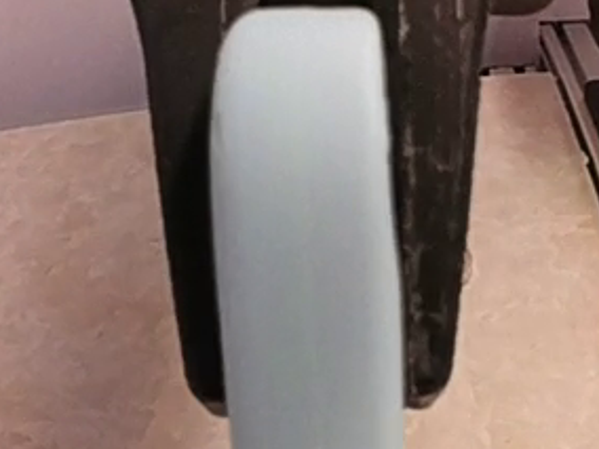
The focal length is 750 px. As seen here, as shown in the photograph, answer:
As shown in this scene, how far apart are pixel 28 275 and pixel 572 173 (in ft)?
1.13

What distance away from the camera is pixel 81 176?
530 millimetres

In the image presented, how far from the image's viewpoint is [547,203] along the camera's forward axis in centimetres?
41.9

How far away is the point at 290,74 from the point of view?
1.83 inches

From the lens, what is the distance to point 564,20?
0.60 meters

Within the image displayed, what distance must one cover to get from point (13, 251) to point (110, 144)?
125mm

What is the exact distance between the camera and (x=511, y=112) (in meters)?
0.50

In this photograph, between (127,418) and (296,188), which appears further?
(127,418)

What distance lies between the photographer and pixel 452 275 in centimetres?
6.5

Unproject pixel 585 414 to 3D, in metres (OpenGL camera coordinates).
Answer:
(0.126, -0.083, -0.305)

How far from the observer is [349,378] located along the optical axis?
4.8cm

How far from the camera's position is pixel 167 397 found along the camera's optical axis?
1.165 feet

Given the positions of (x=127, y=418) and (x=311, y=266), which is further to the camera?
(x=127, y=418)

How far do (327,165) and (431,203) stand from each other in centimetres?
2.0

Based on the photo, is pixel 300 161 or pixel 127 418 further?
pixel 127 418

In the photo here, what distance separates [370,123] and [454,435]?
0.29m

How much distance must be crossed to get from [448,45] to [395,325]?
0.03m

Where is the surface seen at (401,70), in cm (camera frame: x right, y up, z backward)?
(0.9, 1.3, -6.3)

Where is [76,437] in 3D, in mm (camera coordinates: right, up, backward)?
(-109, -103, -343)

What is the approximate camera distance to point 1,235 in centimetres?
49.1

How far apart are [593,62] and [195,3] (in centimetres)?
54.0
